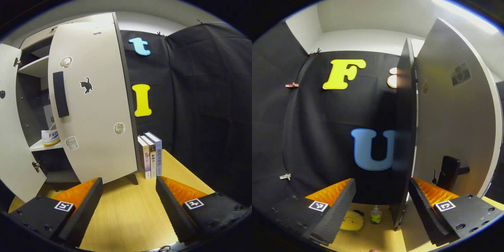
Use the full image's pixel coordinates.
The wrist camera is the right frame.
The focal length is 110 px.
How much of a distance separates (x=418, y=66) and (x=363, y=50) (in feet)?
2.202

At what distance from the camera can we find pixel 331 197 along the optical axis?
87 mm

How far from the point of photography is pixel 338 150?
64.0 centimetres

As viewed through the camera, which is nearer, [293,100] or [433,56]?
[433,56]

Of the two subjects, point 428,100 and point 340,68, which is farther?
point 340,68

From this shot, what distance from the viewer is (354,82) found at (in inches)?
27.30

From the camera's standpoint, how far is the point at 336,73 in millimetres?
679

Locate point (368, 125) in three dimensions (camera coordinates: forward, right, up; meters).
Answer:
(0.681, -0.055, 0.004)

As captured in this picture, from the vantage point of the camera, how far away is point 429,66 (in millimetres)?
262

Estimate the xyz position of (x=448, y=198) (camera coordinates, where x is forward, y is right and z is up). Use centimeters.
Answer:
(7.4, 7.1, -8.4)

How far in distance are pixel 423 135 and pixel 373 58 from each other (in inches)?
30.58

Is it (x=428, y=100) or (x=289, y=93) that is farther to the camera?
(x=289, y=93)

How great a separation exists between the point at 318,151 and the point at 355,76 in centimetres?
60.9

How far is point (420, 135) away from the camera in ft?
1.061

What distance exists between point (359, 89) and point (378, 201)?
0.904 metres

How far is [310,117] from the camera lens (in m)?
0.627

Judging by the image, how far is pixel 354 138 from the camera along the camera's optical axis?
66.0 cm
